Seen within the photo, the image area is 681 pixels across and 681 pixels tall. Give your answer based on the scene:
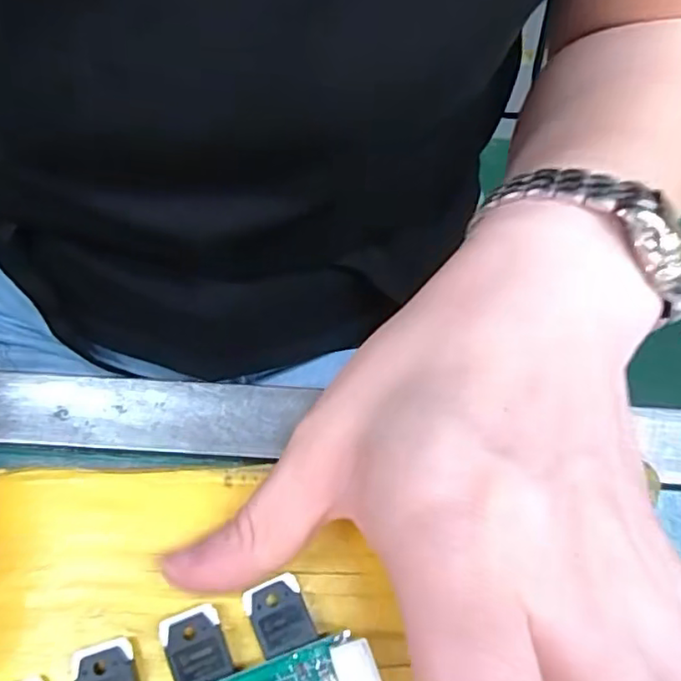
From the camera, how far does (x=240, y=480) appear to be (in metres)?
0.174

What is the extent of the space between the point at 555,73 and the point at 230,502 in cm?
23.8

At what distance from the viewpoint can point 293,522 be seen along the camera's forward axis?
0.147 metres

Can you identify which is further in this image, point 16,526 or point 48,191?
point 48,191

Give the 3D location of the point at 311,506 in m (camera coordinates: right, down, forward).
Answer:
(-0.007, 0.042, 0.147)

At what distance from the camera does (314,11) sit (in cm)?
18.0

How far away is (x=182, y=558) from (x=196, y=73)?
144 mm

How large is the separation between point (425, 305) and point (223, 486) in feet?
0.257

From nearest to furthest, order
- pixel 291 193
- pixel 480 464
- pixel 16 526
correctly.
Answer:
pixel 480 464 < pixel 16 526 < pixel 291 193

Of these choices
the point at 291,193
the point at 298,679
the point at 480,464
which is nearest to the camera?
the point at 480,464

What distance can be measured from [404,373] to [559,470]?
4.0 cm

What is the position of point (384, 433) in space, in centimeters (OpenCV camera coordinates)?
(1.0, 2.1, 13.4)

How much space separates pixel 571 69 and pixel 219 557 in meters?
0.254

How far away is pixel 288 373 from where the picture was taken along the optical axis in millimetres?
369

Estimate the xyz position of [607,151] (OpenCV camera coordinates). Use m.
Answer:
(0.111, -0.078, 0.268)

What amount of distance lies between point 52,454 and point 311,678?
10.7 cm

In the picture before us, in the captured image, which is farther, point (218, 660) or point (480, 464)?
point (218, 660)

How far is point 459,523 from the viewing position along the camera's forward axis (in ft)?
0.379

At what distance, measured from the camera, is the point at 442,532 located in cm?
11.5

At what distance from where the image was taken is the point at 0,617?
157mm

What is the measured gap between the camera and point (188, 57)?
18.3 cm

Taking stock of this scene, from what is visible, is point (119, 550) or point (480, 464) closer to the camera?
point (480, 464)

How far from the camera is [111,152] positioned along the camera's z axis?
21.0 cm
